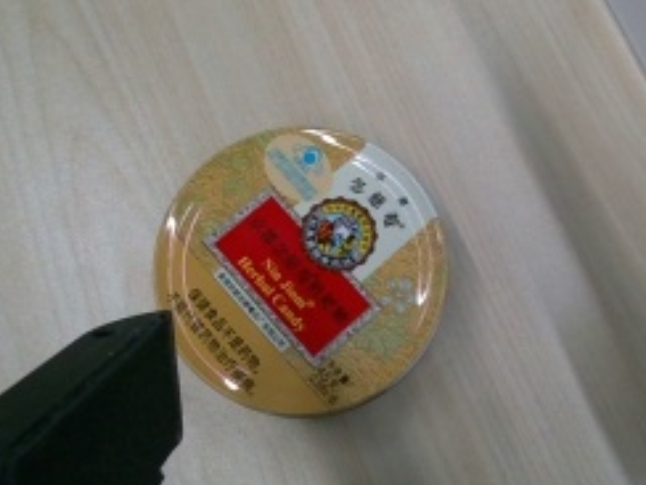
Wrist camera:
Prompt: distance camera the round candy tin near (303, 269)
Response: About 13.5 centimeters

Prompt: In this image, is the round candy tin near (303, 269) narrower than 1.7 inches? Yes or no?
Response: No

